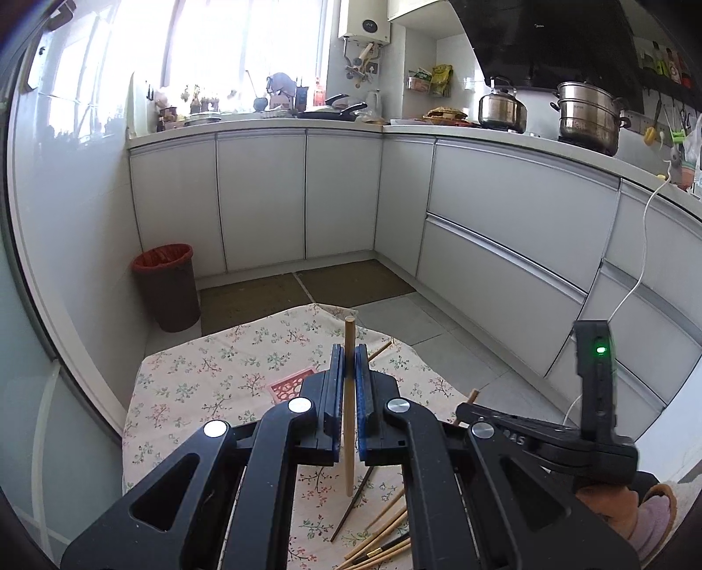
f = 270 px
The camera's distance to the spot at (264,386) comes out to 18.1 in.
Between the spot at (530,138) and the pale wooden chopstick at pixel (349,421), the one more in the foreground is the pale wooden chopstick at pixel (349,421).
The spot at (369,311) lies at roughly 45.5 in from the camera.
